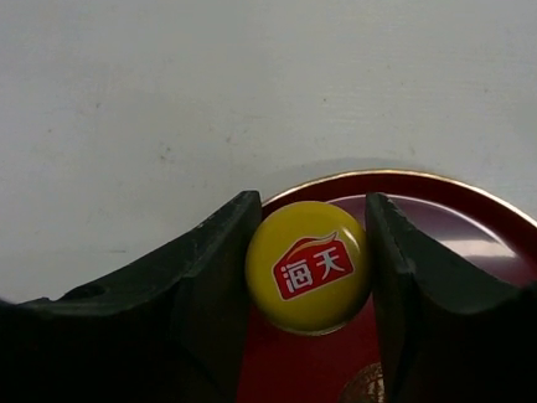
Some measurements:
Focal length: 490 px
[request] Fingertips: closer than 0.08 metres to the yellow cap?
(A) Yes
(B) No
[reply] (A) Yes
